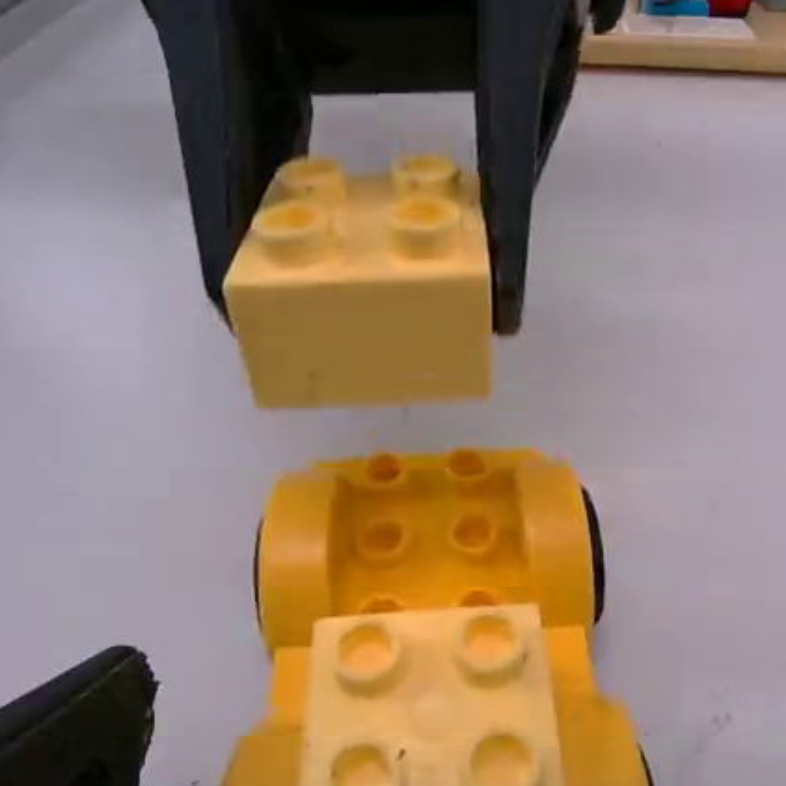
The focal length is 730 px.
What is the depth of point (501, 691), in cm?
9.2
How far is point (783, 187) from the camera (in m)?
0.278
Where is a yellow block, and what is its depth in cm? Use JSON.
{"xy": [367, 343], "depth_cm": 9.1}
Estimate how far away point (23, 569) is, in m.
0.152
